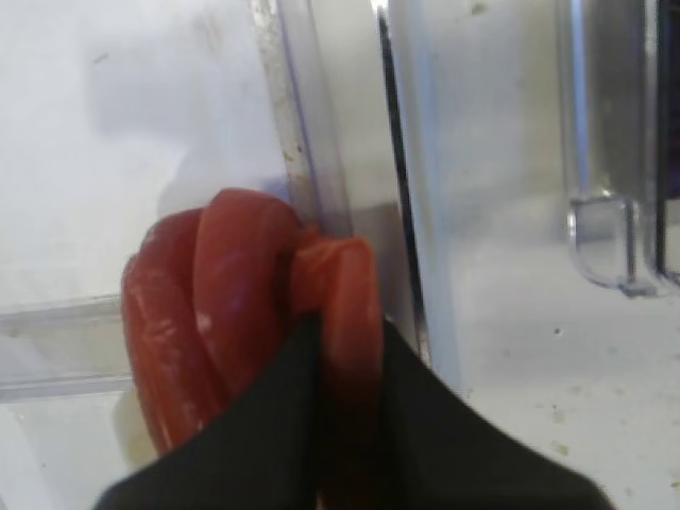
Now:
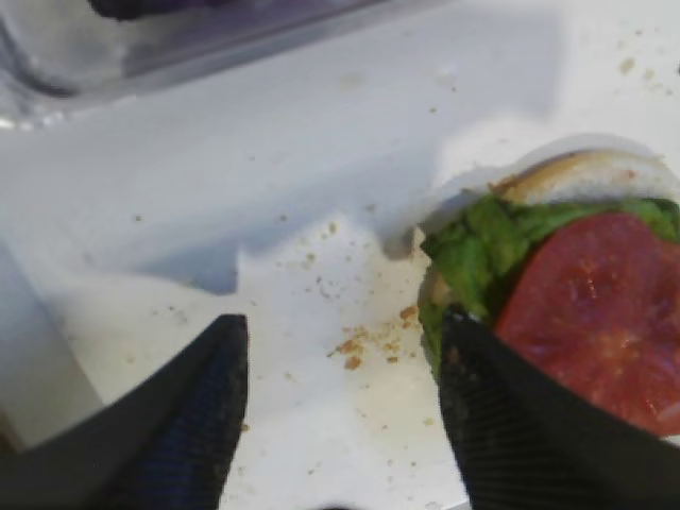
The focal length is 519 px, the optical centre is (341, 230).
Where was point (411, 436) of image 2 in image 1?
out of view
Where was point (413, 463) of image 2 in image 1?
out of view
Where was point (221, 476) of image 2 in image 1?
on the gripper
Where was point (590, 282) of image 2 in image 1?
out of view
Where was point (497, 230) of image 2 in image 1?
out of view
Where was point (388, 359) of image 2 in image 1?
out of view
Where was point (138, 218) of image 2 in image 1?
[558, 331]
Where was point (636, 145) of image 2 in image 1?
out of view
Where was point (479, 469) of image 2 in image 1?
on the gripper
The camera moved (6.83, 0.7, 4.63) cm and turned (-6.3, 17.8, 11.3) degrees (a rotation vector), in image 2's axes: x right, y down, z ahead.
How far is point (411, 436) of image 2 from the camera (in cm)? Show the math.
Same point in image 1: out of view, so can't triangulate
Depth by eye ≈ 18.9 cm
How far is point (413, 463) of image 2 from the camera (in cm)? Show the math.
Same point in image 1: out of view, so can't triangulate
Depth by eye ≈ 19.6 cm
